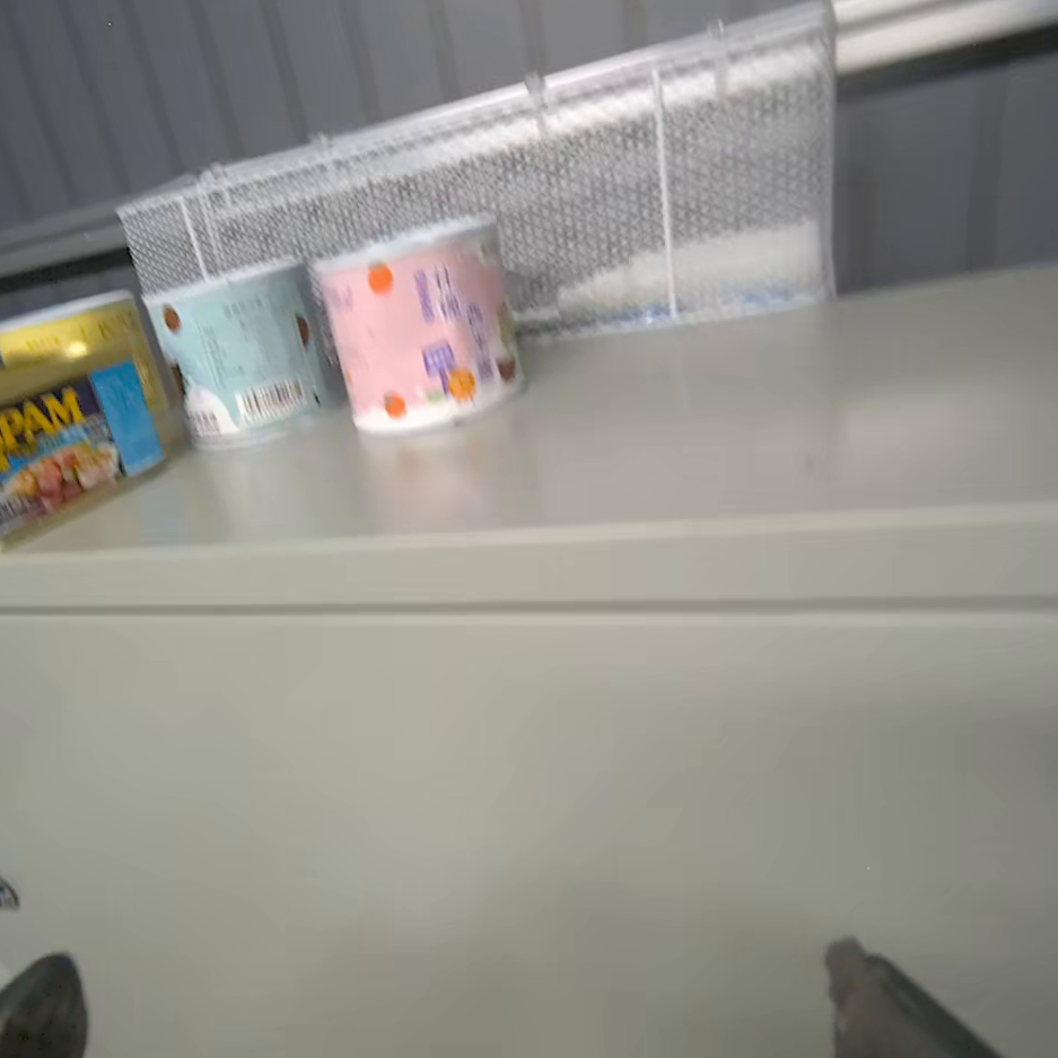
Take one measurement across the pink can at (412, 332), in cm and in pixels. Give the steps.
Physical size ≈ 6.7 cm
Endpoints: (337, 353), (507, 307)
Size in the image = √((507 - 337)² + (353 - 307)²) = 176 px
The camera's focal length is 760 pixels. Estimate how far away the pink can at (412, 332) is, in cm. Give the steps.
Depth = focal length × physical size / size in the image = 760 × 6.7 / 176 = 28.9 cm
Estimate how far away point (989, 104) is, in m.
0.38
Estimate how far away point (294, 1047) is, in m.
0.35
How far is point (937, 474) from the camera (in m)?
0.17
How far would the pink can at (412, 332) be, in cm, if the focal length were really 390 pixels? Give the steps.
Depth = focal length × physical size / size in the image = 390 × 6.7 / 176 = 14.8 cm
